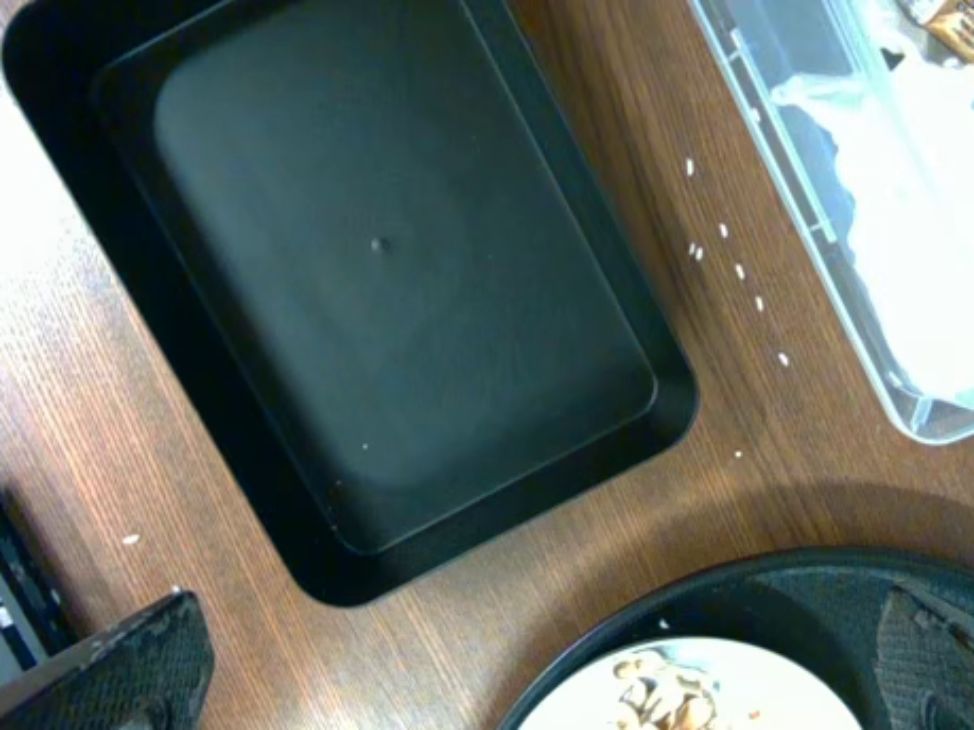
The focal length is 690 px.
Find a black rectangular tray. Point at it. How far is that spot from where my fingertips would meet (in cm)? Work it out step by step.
Where the fingertips would meet: pixel (542, 629), depth ≈ 9.5 cm
Black rectangular tray: pixel (319, 160), depth ≈ 30.8 cm
Forward = object depth - fingertip depth = 30.8 - 9.5 = 21.3 cm
Right of the fingertips ≈ -10.2 cm
Down from the fingertips ≈ -13.5 cm
Total distance = √(forward² + right² + down²) = √(21.3² + (-10.2)² + (-13.5)²) = 27.2 cm
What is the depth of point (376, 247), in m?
0.312
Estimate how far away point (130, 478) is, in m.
0.320
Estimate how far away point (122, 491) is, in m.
0.320
